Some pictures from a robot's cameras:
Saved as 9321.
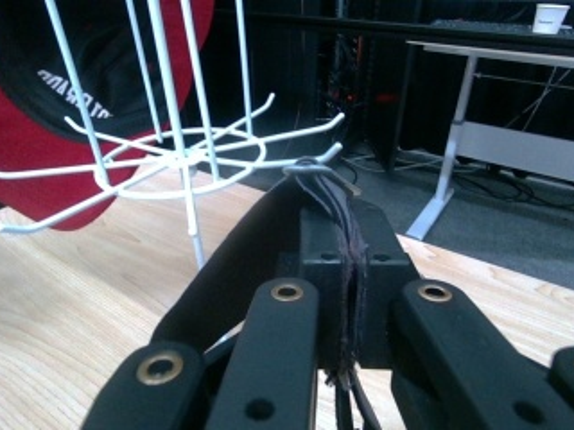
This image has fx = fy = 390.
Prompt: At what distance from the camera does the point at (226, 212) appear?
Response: 0.57m

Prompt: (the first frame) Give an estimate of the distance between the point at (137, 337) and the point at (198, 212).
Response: 0.23m

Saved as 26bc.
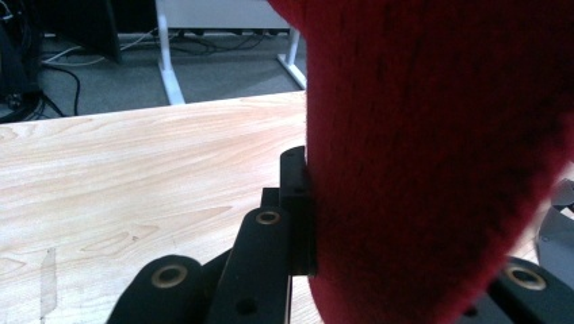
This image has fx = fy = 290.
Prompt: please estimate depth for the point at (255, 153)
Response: 0.37m

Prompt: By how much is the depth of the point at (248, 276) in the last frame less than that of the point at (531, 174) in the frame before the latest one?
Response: 1.86m

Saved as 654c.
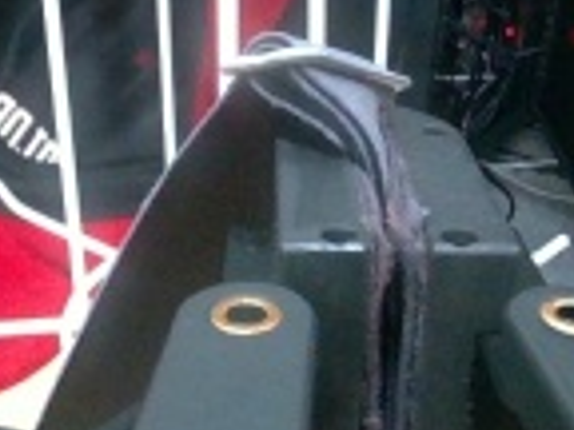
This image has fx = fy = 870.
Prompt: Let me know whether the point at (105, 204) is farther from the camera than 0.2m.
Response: yes

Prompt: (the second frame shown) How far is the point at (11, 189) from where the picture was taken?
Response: 0.28m

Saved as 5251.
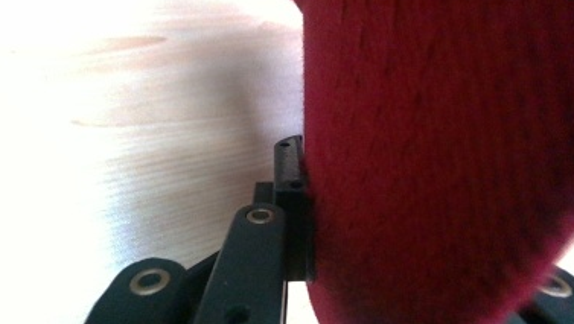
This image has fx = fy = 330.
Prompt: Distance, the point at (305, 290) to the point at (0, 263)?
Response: 0.11m

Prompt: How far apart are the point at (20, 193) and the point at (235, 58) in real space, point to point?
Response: 0.13m

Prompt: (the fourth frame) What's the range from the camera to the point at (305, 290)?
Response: 0.13m

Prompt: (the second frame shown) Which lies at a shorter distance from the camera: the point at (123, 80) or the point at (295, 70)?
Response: the point at (123, 80)

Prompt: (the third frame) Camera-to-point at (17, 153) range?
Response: 0.36m

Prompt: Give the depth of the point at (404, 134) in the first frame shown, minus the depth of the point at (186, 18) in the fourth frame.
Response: 1.94m

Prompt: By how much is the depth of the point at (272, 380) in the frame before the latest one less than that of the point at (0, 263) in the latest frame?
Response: 0.04m

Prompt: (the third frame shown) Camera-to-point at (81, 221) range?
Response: 0.34m

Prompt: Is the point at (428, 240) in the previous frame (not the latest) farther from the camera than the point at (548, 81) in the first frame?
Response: no

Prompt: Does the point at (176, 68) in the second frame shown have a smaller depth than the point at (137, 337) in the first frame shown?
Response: no

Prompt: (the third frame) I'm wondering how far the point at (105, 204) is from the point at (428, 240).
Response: 0.27m

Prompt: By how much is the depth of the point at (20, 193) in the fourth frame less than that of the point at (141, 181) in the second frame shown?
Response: 0.19m

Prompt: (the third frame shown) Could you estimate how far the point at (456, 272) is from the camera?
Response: 0.08m

